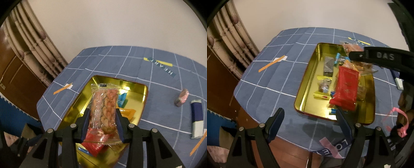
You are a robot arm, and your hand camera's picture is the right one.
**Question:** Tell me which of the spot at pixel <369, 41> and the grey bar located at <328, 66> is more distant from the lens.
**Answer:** the spot at pixel <369, 41>

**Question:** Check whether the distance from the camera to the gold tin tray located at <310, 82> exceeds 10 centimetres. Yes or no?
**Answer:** yes

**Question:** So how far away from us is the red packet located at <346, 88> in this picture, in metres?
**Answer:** 0.166 metres

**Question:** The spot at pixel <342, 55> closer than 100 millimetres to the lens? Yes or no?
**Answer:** no

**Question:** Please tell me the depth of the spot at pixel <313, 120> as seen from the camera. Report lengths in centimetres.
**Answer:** 18.1 centimetres

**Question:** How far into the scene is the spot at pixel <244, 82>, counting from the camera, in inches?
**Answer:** 11.0 inches

